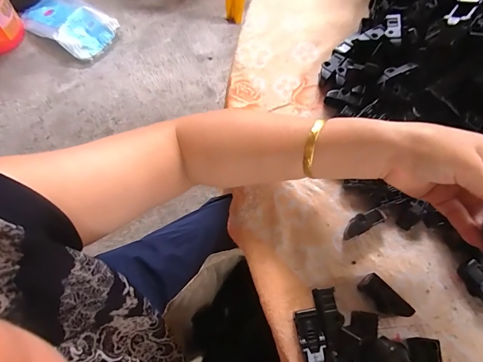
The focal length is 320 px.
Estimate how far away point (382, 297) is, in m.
0.295
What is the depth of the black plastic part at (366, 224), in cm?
32.9
